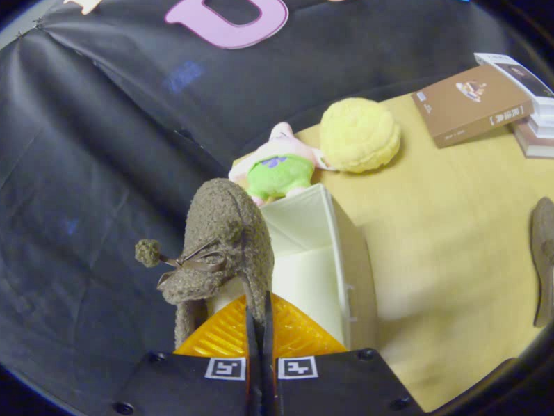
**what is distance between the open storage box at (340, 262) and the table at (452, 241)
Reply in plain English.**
My estimate is 230 mm.

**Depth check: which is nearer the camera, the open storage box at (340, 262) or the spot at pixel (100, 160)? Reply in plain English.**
That would be the open storage box at (340, 262).

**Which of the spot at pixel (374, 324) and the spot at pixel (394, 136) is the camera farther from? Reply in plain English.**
I think the spot at pixel (394, 136).

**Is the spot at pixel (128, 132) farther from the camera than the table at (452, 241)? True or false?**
true

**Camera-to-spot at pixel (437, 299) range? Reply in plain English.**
About 245 mm from the camera.

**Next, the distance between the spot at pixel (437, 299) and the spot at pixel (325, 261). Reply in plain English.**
Best guess: 198 mm.

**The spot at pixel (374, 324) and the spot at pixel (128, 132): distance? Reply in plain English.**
I get 864 mm.

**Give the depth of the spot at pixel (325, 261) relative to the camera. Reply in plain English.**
Estimated at 350 mm.

